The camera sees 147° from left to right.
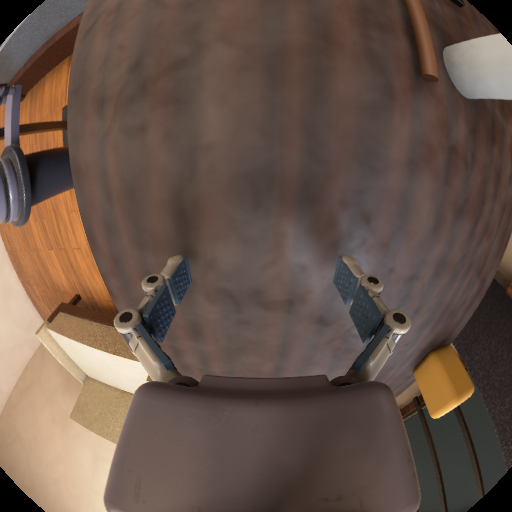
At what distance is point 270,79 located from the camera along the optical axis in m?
0.090

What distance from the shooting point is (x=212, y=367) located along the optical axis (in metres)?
0.240

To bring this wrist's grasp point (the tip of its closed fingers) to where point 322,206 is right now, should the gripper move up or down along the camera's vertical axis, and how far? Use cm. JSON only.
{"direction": "up", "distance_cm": 4.4}

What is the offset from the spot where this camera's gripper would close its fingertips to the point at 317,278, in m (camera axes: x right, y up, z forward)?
(0.047, -0.010, 0.022)

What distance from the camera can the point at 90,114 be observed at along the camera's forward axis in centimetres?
9.1

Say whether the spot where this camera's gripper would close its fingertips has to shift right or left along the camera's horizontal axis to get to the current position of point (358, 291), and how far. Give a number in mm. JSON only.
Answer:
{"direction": "right", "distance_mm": 54}

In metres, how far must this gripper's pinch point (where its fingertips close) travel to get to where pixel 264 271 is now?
0.019

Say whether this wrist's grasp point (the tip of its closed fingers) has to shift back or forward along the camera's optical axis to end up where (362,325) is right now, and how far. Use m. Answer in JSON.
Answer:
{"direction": "back", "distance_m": 0.046}

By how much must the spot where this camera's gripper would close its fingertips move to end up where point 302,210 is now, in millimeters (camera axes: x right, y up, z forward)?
(27, 41, -6)

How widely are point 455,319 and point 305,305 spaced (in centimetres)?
30.1

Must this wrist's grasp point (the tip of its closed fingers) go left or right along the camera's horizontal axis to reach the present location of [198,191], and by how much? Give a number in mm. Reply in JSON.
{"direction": "left", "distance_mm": 44}

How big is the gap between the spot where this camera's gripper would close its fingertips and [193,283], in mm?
67

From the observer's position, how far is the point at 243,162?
118 mm

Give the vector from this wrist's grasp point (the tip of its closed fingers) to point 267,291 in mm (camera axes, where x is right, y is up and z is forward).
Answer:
(5, -21, 29)

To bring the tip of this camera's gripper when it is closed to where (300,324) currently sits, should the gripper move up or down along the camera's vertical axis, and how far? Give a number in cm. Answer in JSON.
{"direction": "down", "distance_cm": 6.0}

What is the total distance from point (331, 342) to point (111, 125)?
30.0cm

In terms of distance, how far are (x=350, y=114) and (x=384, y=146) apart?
0.034 m

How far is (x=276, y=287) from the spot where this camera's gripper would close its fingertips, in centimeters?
3.4

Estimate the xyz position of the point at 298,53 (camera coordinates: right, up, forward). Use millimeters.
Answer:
(27, 129, 78)

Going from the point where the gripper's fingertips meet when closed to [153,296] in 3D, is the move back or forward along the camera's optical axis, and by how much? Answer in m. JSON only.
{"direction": "back", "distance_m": 0.044}
